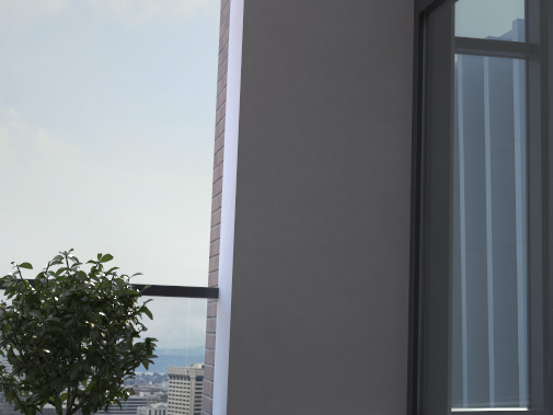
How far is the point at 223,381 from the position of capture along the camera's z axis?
4105 mm

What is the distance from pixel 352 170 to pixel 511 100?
0.98 meters

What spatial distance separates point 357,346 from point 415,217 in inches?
24.2

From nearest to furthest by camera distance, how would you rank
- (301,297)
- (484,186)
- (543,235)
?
(543,235)
(484,186)
(301,297)

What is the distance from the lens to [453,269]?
384 centimetres

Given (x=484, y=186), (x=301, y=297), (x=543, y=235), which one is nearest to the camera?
(x=543, y=235)

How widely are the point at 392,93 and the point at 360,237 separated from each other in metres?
0.67

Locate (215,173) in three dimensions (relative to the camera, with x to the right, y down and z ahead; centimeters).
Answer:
(-30, -16, 471)

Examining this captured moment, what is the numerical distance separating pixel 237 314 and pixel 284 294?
0.72ft

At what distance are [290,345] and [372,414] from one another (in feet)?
1.53

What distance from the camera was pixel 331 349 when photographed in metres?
4.13

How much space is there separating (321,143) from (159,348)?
3.79ft

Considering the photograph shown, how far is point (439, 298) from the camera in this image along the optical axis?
397 cm

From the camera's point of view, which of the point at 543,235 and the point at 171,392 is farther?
the point at 171,392

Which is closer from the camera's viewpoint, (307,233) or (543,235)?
(543,235)

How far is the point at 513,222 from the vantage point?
337 cm

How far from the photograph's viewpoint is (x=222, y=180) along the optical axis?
447 cm

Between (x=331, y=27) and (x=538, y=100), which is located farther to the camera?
(x=331, y=27)

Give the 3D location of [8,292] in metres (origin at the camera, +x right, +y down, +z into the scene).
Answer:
(-1.06, 0.34, 3.87)

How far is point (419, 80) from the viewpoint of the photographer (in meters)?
4.31

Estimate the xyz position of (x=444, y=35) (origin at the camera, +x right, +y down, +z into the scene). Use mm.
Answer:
(710, -728, 4099)

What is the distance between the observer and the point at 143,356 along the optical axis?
366 cm

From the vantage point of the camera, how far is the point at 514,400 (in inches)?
129
